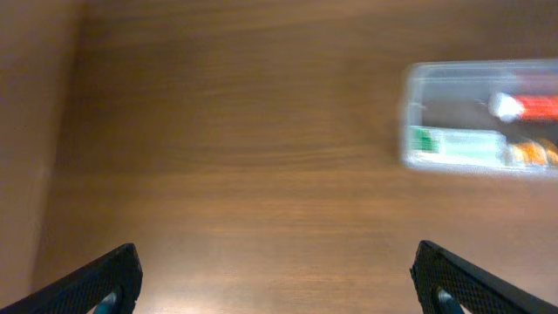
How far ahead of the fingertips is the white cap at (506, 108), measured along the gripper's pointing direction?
31 centimetres

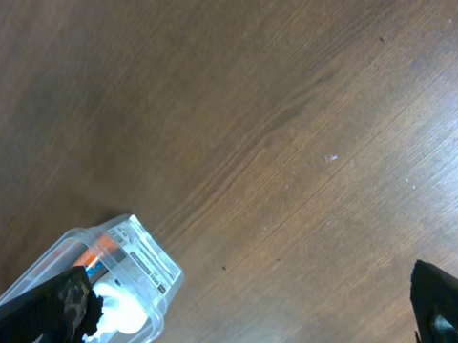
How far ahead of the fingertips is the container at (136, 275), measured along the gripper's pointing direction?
17 centimetres

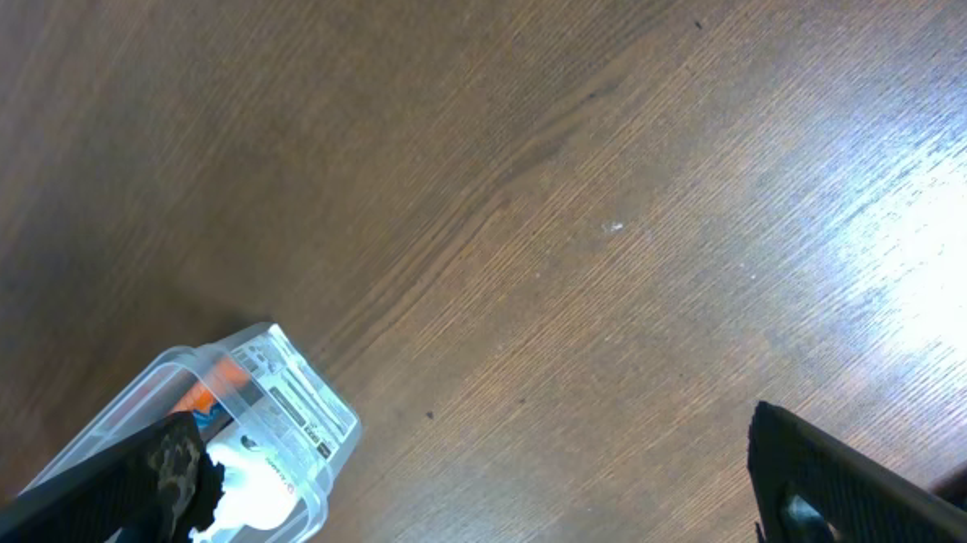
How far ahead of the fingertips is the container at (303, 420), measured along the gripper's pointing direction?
19 centimetres

